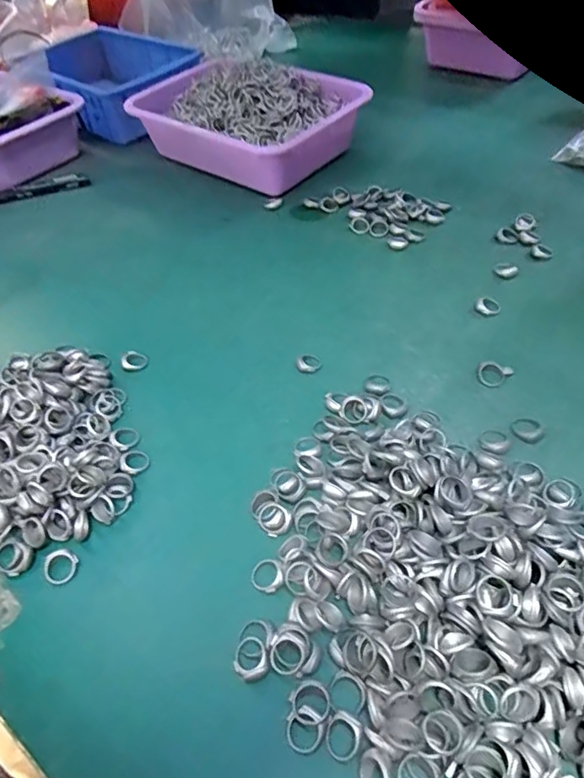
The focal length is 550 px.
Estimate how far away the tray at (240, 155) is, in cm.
77.1
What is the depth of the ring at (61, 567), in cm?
38.7
